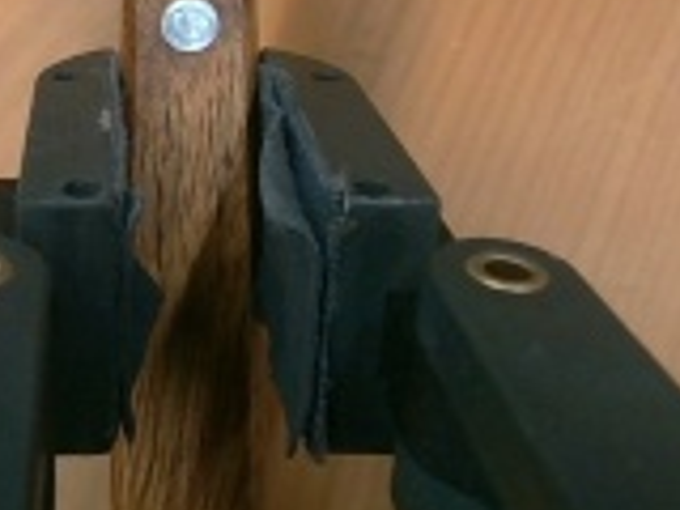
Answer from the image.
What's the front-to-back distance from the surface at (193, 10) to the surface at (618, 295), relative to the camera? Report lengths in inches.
0.9 in
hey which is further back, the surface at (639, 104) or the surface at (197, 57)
The surface at (639, 104)
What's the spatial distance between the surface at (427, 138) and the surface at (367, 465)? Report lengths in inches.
1.7 in
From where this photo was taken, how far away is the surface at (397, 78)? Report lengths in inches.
5.2 in
